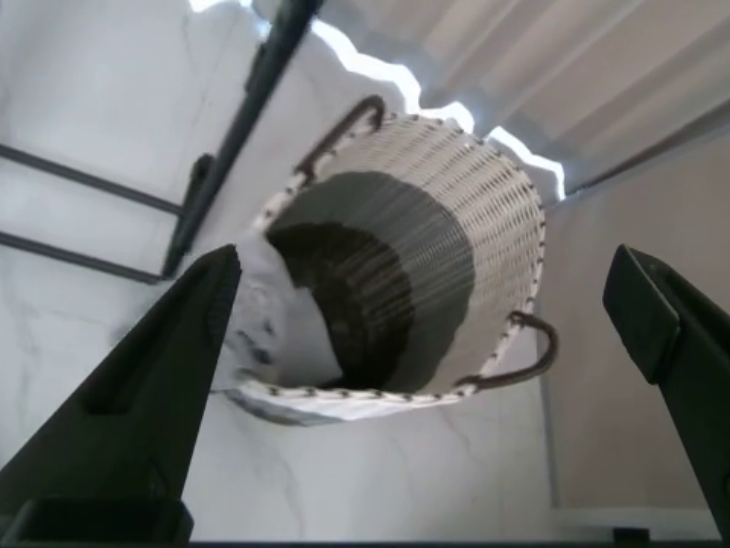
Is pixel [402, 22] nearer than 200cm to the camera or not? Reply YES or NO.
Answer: YES
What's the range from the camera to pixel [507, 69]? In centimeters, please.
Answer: I'd say 126.2cm.
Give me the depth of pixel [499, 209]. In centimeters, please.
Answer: It's roughly 77.8cm from the lens.
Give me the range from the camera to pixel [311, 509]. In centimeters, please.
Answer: 84.7cm from the camera.
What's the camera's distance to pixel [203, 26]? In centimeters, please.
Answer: About 107.8cm from the camera.
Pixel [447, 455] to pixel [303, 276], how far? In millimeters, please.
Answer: Close to 479mm.
